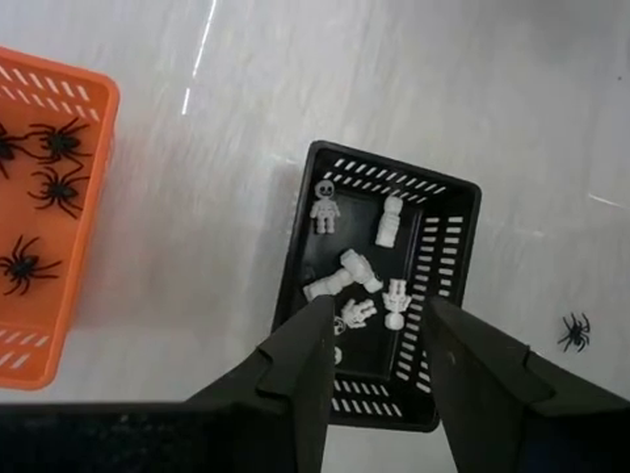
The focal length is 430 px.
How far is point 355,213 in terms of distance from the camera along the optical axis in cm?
29.4

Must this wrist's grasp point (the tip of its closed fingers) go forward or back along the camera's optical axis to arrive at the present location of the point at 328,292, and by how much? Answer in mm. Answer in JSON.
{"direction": "forward", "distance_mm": 166}

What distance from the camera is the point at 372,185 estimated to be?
0.280 metres

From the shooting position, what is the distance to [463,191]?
10.31 inches

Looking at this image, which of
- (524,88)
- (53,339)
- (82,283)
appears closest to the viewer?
(53,339)

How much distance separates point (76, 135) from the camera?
256 mm

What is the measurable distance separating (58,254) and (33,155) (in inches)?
2.25

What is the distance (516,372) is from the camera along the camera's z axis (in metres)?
0.065

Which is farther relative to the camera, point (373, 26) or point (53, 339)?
point (373, 26)

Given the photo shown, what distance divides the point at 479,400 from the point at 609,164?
1.212ft

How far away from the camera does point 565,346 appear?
33.7 cm

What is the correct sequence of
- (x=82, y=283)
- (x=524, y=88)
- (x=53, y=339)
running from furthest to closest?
(x=524, y=88)
(x=82, y=283)
(x=53, y=339)

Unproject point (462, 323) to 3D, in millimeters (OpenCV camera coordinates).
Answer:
(30, 18, 85)

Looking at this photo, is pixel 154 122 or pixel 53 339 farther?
pixel 154 122

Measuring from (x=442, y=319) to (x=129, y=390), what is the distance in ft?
0.790

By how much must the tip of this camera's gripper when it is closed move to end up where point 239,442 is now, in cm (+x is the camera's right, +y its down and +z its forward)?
(-2.4, -0.3, -7.2)

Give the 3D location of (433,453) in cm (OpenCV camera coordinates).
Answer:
(9.0, 16.4, 31.1)

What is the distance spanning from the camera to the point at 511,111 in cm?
32.8

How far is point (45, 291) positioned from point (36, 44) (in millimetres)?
143

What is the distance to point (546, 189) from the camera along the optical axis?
334mm

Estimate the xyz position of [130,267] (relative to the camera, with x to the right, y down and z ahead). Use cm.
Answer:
(-11.3, 1.9, 26.8)

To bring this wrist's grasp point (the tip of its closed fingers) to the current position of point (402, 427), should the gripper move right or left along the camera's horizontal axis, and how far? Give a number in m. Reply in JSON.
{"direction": "right", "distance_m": 0.035}

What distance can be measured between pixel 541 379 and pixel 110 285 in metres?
0.258

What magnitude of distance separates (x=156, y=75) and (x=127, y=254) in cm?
11.2

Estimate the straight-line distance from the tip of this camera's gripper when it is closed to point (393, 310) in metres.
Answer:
0.188

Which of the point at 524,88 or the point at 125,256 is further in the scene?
the point at 524,88

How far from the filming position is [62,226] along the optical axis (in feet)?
0.836
